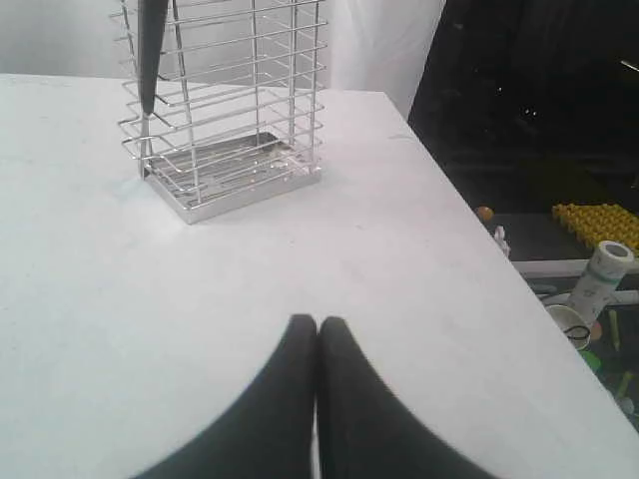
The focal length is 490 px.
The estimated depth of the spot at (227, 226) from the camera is 44.3 cm.
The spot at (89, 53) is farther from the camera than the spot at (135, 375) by 39.4 cm.
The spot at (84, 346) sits 32.6 cm from the camera.
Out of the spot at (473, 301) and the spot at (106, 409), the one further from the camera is the spot at (473, 301).
